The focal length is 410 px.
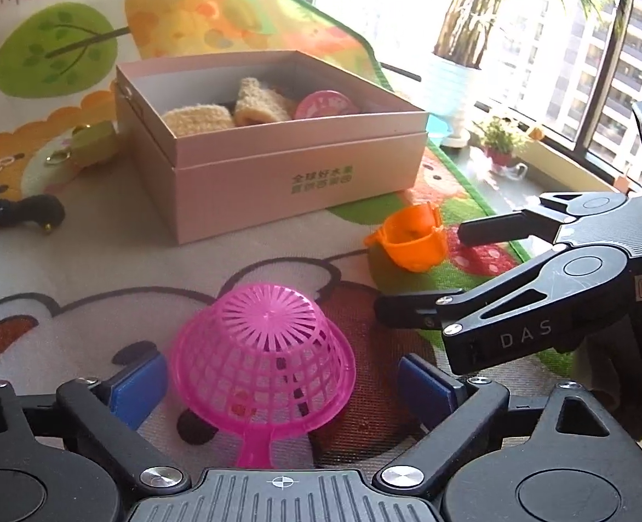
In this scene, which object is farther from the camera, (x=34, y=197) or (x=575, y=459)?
(x=34, y=197)

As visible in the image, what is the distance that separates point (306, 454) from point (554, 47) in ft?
6.976

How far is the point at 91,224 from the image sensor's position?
0.235m

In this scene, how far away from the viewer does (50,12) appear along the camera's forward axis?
1.147ft

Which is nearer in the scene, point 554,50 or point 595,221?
point 595,221

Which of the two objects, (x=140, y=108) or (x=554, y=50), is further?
(x=554, y=50)

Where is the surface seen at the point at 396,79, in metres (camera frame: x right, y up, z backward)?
(0.448, 1.022, -2.152)

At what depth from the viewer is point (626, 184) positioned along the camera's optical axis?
1494 millimetres

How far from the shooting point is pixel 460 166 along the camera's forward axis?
175.1cm

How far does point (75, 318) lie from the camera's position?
17.9cm

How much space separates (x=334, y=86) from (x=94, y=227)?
0.248 meters

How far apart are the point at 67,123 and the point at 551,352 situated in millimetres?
462

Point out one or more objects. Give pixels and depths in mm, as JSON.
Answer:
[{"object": "play mat", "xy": [50, 274], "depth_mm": 197}, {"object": "pink box", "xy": [280, 165], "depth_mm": 239}]

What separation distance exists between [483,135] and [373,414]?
6.106 feet

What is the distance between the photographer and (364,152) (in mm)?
271

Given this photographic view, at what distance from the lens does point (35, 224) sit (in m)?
0.226

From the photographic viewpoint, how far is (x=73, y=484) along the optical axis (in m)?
0.051

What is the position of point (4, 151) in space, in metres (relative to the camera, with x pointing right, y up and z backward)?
(-0.299, 0.106, -0.295)
